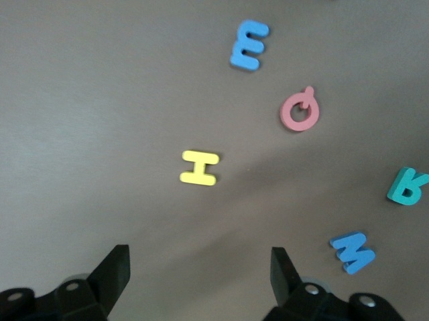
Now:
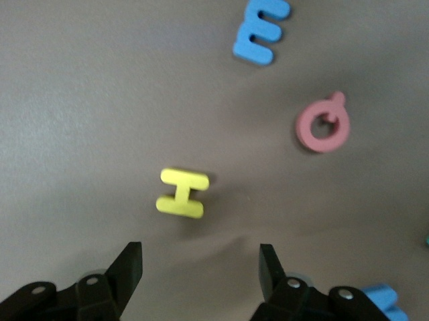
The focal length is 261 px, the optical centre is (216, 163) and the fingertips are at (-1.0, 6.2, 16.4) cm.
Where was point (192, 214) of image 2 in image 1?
[207, 182]
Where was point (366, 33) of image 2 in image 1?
[327, 42]
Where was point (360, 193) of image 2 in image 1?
[333, 161]
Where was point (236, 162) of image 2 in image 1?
[238, 142]
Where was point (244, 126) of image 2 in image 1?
[242, 115]
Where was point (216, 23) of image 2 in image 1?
[216, 42]
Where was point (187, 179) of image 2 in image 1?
[202, 157]
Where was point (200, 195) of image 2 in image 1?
[212, 169]
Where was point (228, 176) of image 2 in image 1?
[233, 153]
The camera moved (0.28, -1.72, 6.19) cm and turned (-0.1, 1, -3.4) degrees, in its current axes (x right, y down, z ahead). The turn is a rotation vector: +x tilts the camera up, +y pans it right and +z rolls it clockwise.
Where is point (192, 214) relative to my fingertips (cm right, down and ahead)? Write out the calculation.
Match in image 1: (207, 182)
Lens distortion: small
With the camera's turn undone = (207, 182) rotated by (0.1, -1, 3.4) degrees = (201, 181)
Disparity in y = 181 - 214 = -33 px
Pixels from centre = 181 - 163 = 18 px
Depth = (focal length * move down - pixels from centre * move ahead) / disparity = (261 * (-1.72) - 18 * 6.19) / (-33) = (-448.92 - 111.42) / (-33) = -560.34 / (-33) = 17.0 cm
Right of the camera = (x - centre x) * depth / focal length = (192 - 216) * 17.0 / 261 = -1.6 cm
Down from the camera = (y - centre y) * depth / focal length = (214 - 163) * 17.0 / 261 = 3.3 cm
From the fingertips = (right, down, depth) - fingertips = (-1.6, 3.3, 17.0) - (-1.0, 6.2, 16.4) = (-0.6, -2.9, 0.6) cm
If I closed now, would that point be between the fingertips? no
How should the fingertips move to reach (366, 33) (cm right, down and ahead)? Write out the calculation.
Match in image 1: (327, 42)
Lens distortion: small
With the camera's turn undone = (327, 42) rotated by (0.1, -1, 3.4) degrees = (329, 49)
Disparity in x = 329 - 366 = -37 px
Pixels from centre = 329 - 216 = 113 px
Depth = (focal length * move right - pixels from centre * move ahead) / disparity = (261 * 0.28 - 113 * 6.19) / (-37) = (73.08 - 699.47) / (-37) = -626.39 / (-37) = 16.9 cm
Right of the camera ~ 9.9 cm
Down from the camera ~ -8.6 cm
From the fingertips = (right, down, depth) - fingertips = (9.9, -8.6, 16.9) - (-1.0, 6.2, 16.4) = (10.9, -14.8, 0.5) cm
If I closed now, would that point be between the fingertips? no
